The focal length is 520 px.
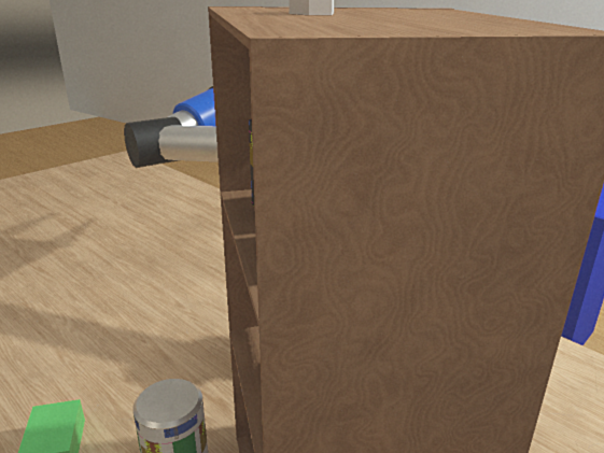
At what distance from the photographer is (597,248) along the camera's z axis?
61.85 inches

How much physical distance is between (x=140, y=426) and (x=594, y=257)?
58.63 inches

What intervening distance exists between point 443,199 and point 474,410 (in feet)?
0.62

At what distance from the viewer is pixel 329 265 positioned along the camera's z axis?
31.2 centimetres

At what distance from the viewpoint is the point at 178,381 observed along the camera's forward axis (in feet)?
1.98

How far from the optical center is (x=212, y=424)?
68.9 cm

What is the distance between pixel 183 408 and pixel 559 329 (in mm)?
386

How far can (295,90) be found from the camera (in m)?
0.26

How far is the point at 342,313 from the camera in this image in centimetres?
33.0

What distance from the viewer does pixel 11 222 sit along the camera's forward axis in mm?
1232

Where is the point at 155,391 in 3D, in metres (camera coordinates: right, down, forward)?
(-0.163, 0.184, 0.591)

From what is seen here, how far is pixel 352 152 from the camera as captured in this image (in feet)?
0.93

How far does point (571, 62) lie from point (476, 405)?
0.840 ft

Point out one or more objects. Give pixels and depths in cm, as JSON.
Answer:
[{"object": "can", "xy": [171, 434], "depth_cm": 55.3}, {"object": "nut", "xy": [310, 1], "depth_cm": 38.0}, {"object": "block", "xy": [51, 440], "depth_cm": 62.2}]

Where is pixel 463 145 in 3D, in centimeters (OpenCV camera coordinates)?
(9.3, -4.7, 29.9)
